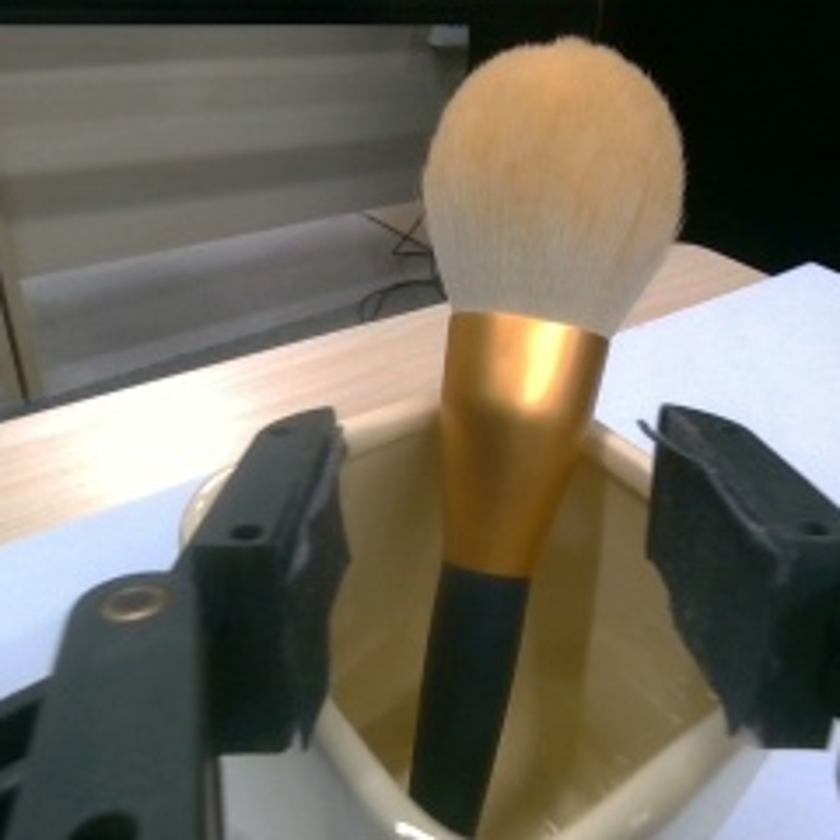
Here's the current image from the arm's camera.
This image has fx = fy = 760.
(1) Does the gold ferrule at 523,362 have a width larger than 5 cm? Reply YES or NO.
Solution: NO.
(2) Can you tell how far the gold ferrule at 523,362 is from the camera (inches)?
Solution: Roughly 5.2 in from the viewpoint.
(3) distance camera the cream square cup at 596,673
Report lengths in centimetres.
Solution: Around 16.2 cm.
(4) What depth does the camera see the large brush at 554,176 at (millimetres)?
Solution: It's about 122 mm away.
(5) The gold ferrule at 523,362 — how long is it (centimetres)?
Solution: Roughly 4.5 cm at its longest.
